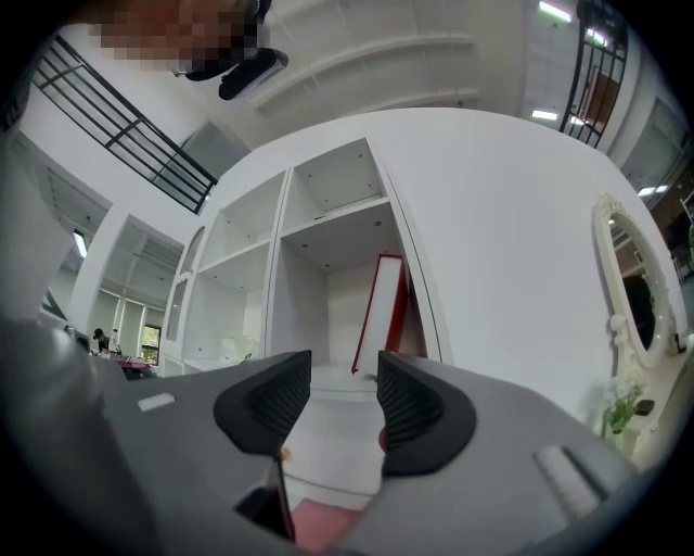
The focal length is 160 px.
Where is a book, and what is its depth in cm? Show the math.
Position in the image: (385, 310)
Edges: (371, 373), (400, 255)
Size in the image = √((400 − 371)² + (373 − 255)²) = 122 px
Actual size ≈ 16.2 cm
Depth = focal length × actual size ÷ size in the image = 160 × 16.2 ÷ 122 = 21.2 cm
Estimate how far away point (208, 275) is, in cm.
51.1
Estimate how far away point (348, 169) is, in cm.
51.1
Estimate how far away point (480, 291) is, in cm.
36.8
